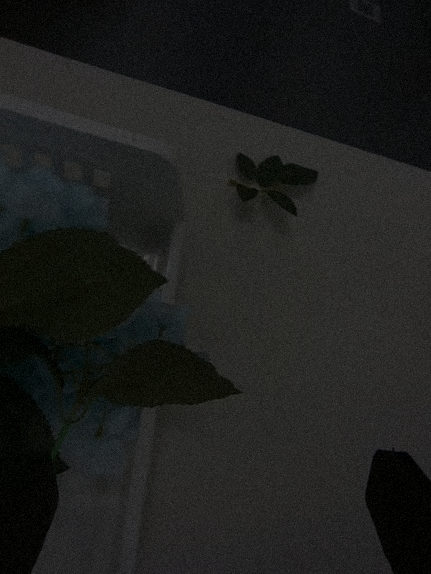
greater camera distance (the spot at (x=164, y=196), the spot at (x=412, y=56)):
the spot at (x=412, y=56)
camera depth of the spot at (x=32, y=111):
26 centimeters
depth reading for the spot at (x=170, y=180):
32 centimeters
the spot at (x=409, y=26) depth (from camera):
210 centimeters
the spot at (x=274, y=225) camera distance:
45 centimeters
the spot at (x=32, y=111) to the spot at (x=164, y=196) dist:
12 centimeters
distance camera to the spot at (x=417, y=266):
51 centimeters
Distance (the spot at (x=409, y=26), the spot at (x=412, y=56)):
24 centimeters
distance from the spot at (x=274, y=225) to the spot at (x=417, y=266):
23 centimeters
